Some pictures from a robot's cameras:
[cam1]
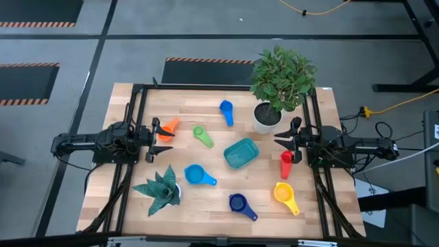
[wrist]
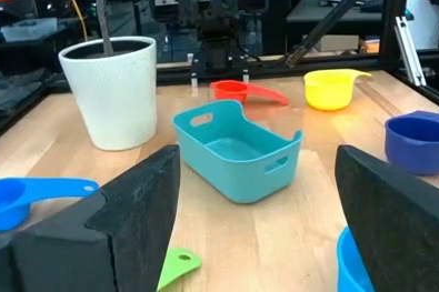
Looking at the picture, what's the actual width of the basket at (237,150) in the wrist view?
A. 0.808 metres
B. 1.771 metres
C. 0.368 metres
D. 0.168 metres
D

